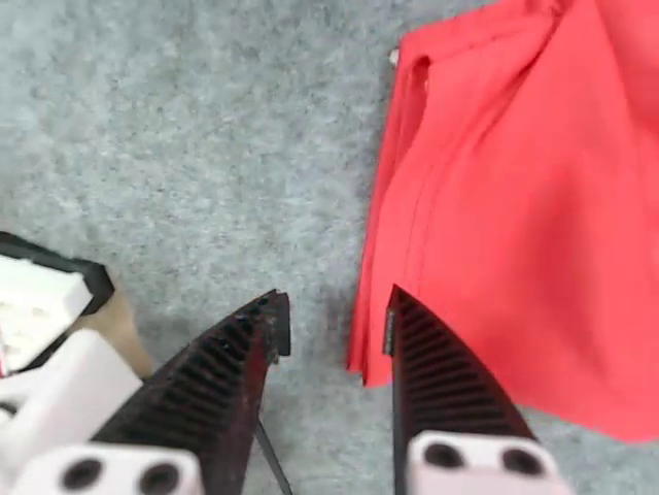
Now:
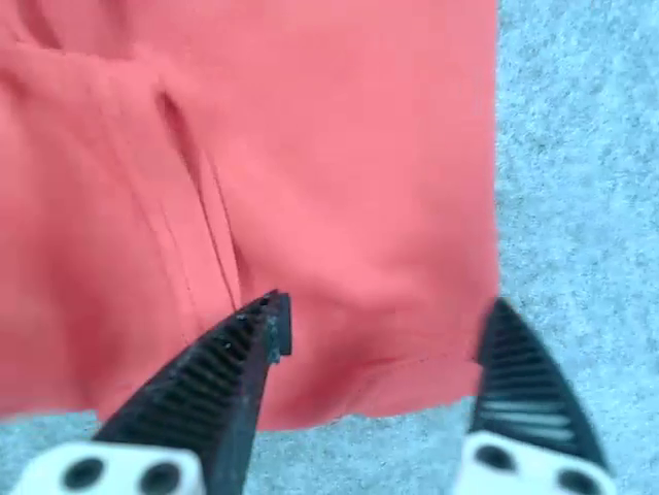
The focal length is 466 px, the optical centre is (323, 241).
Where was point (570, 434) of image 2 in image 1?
on the gripper
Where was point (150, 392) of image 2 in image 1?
on the gripper
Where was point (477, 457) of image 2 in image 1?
on the gripper
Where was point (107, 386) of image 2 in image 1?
[499, 361]
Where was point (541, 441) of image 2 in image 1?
on the gripper
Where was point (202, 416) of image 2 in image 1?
on the gripper
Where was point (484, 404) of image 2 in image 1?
on the gripper
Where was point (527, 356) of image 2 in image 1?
on the gripper
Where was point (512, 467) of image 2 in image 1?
on the gripper
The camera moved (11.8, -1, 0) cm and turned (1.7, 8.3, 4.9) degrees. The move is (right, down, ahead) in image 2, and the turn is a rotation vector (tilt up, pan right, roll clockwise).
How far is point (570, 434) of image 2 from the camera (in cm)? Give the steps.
Match in image 1: it moves with the camera, so can't triangulate
Depth ≈ 8.2 cm
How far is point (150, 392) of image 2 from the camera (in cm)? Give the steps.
Match in image 1: it moves with the camera, so can't triangulate
Depth ≈ 9.1 cm
